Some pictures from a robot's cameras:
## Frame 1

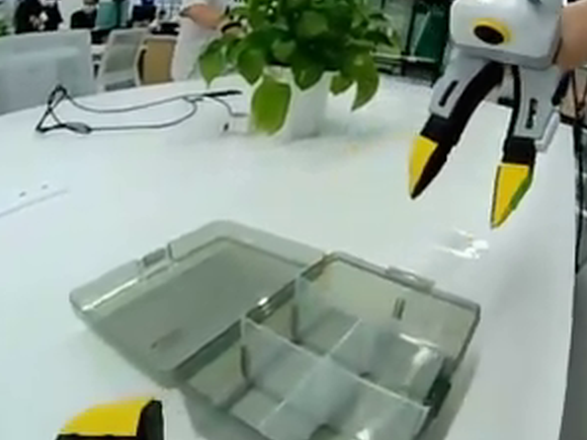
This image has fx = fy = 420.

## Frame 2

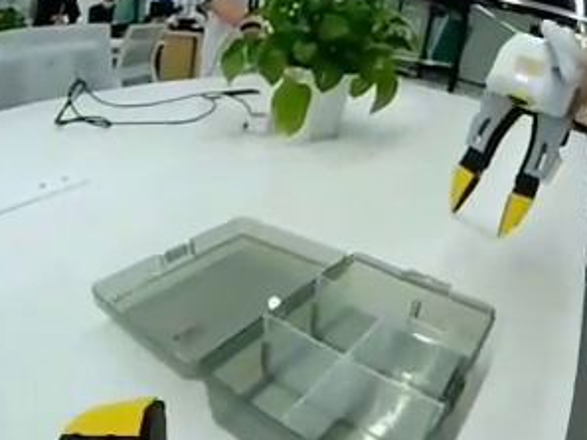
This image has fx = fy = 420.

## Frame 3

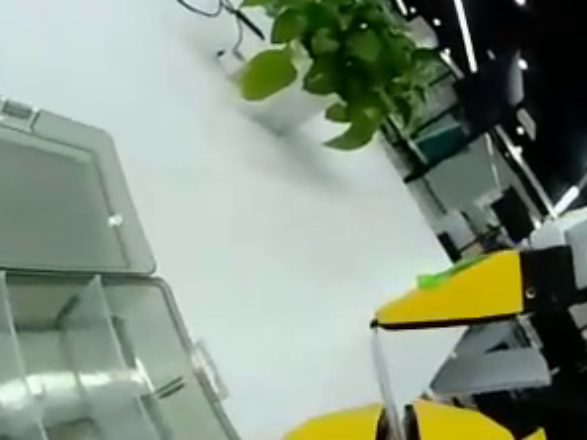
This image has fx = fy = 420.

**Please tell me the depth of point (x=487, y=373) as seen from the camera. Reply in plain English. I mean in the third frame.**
Point (x=487, y=373) sits 120.6 cm from the camera.

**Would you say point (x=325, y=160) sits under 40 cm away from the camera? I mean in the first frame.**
No.

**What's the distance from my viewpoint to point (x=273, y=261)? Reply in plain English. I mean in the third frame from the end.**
The estimated depth of point (x=273, y=261) from the camera is 32.5 cm.

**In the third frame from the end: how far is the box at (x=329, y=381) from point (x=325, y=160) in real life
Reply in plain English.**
Point (x=325, y=160) and the box at (x=329, y=381) are 48.2 cm apart.

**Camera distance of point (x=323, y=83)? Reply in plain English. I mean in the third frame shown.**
The camera sees point (x=323, y=83) at a depth of 60.3 cm.

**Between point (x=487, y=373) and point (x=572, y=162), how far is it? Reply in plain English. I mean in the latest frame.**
The 3D distance between point (x=572, y=162) and point (x=487, y=373) comes to 452.2 cm.

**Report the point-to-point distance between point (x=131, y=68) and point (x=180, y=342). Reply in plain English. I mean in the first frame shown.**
The vector from point (x=131, y=68) to point (x=180, y=342) has a length of 303.2 cm.

